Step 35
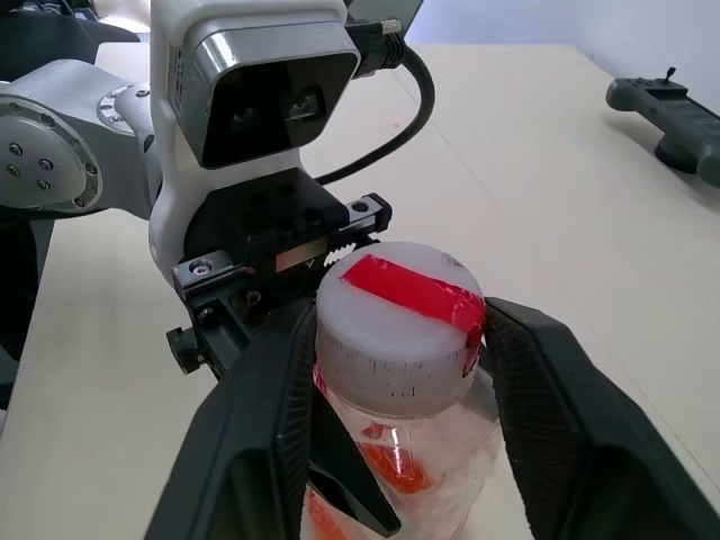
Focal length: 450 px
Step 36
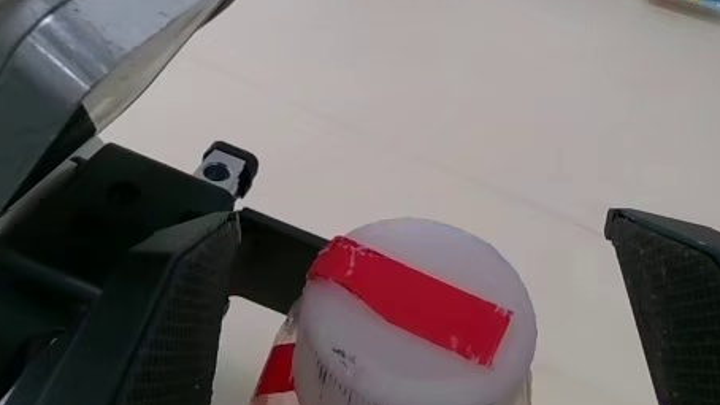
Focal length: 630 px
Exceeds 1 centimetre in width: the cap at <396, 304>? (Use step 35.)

yes

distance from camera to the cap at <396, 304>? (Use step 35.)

9.7 centimetres

